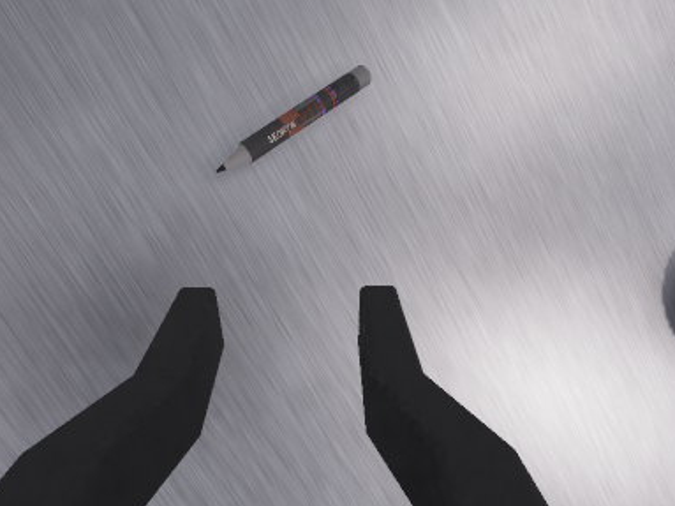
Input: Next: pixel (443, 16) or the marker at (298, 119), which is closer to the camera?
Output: The marker at (298, 119).
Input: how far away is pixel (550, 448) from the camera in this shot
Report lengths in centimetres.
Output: Approximately 32.4 cm.
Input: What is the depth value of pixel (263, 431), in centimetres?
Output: Approximately 25.2 cm.
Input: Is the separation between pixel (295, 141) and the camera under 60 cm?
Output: Yes.
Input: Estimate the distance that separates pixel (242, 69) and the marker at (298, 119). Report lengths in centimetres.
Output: Approximately 4.1 cm.
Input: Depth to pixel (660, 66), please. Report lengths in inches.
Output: Approximately 14.5 in.
